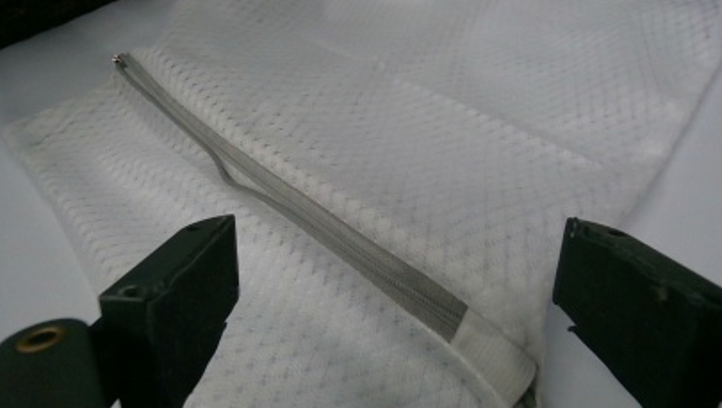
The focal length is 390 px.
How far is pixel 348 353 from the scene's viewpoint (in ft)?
0.429

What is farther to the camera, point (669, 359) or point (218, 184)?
point (218, 184)

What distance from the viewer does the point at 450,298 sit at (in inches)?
4.88

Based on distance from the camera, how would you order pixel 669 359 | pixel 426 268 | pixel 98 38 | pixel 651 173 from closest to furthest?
pixel 669 359, pixel 426 268, pixel 651 173, pixel 98 38

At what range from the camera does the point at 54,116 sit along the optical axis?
9.22 inches

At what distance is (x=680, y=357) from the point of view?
0.200ft

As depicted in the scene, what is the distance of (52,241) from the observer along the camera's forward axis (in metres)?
0.176

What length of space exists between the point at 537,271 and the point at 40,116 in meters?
0.290

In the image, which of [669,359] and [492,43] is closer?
[669,359]

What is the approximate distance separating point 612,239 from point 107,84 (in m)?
0.285

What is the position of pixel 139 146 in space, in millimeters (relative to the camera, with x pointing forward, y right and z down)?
(209, -120, -31)

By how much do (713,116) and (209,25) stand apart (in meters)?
0.265

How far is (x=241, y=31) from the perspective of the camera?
0.763 feet

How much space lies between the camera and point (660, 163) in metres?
0.169

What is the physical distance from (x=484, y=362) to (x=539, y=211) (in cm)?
6.2

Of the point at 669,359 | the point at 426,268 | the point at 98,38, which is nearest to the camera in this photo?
the point at 669,359

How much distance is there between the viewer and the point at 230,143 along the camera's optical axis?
0.563ft

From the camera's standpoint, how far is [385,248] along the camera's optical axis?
13.4 centimetres

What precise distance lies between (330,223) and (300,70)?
0.111 metres

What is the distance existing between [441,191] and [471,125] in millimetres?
55

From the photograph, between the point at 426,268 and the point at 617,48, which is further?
the point at 617,48

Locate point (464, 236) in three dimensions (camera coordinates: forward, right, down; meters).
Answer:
(0.131, 0.035, 0.011)

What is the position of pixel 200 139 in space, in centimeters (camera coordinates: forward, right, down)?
(19.4, -8.1, -3.2)
